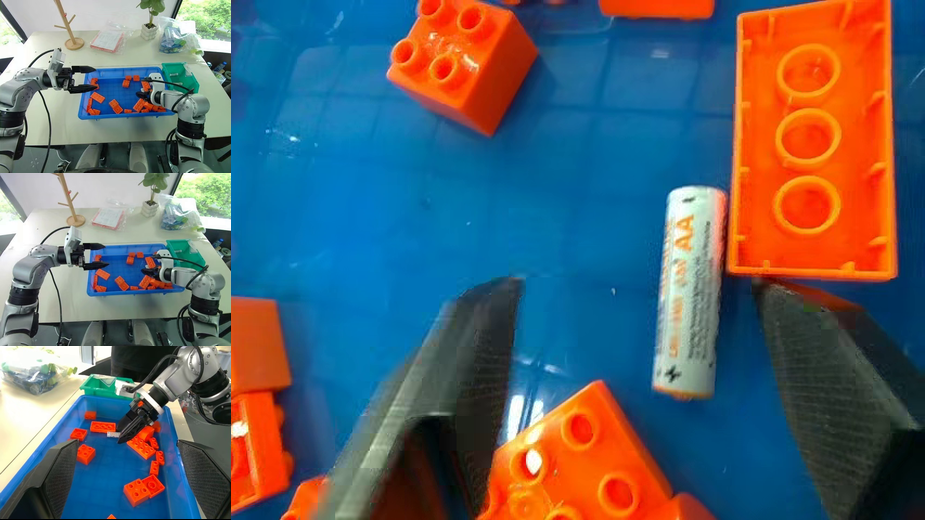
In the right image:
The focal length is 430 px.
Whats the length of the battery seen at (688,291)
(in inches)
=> 2.0 inches.
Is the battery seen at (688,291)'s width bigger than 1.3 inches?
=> Nope.
